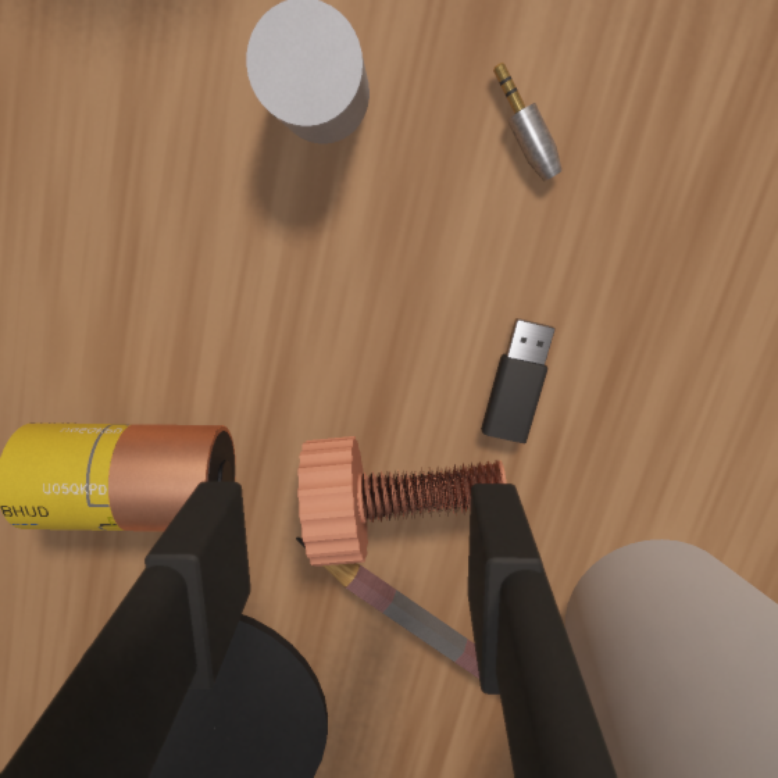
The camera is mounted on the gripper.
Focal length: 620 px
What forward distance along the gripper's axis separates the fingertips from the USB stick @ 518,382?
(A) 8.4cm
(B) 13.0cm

A

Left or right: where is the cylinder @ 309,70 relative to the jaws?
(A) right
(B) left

B

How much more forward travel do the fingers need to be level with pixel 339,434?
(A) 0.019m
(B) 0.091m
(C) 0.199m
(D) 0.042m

B

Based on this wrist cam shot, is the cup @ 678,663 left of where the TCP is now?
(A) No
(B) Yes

A

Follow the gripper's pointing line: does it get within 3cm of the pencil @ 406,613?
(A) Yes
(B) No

B

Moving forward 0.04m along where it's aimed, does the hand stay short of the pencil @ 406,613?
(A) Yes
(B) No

A

